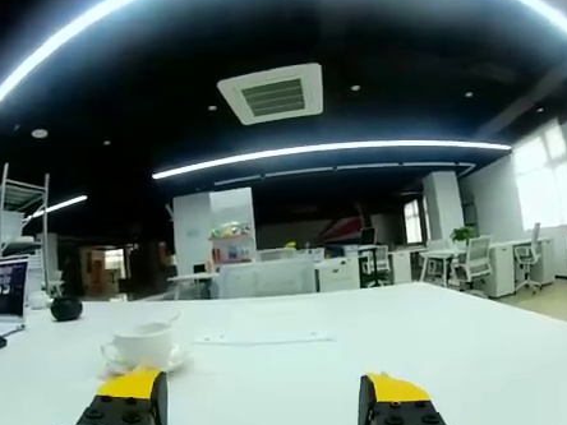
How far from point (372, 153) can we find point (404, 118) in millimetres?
1396

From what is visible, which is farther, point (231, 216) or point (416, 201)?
point (416, 201)

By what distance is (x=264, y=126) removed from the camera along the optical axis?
3379 mm

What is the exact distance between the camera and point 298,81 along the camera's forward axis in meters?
2.297

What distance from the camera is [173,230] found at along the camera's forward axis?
532.1 centimetres

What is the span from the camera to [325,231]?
5.216 m

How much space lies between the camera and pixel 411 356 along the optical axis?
33.3cm

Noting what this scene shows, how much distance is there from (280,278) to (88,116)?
2.783 metres

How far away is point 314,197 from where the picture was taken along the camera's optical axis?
5.396 metres

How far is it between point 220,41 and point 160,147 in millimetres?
2047

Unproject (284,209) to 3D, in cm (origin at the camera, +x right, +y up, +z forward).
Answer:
(1.4, 5.2, 531.0)

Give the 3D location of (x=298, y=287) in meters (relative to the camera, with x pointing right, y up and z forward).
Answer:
(0.067, -0.329, 1.152)

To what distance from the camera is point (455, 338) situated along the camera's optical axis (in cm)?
36.1

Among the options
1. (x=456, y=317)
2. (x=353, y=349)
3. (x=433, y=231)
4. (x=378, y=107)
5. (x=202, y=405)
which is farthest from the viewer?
(x=433, y=231)

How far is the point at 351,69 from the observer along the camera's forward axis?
2.334 meters

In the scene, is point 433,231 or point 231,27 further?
point 433,231

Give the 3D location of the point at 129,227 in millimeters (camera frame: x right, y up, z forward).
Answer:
(-3177, -237, 4952)

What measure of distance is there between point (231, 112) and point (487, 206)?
5.475m

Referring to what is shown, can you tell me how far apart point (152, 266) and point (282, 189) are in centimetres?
306.3

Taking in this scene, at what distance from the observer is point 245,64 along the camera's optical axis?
2.182 metres

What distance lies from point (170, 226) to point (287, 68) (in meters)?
4.293

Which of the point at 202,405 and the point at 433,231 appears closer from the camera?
the point at 202,405

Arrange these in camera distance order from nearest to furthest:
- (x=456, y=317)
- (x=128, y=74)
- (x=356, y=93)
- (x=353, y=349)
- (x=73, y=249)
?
(x=353, y=349) < (x=456, y=317) < (x=128, y=74) < (x=356, y=93) < (x=73, y=249)
